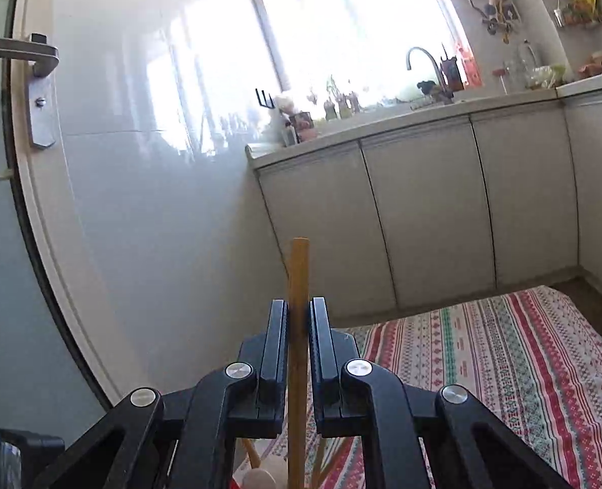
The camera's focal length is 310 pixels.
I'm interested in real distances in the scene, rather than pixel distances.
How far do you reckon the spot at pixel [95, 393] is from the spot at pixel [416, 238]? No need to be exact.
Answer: 1.03 m
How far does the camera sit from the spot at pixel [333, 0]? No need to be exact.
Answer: 1.42 m
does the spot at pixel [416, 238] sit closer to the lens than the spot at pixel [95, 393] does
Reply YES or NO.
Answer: NO
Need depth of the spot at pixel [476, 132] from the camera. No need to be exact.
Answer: 0.88 m
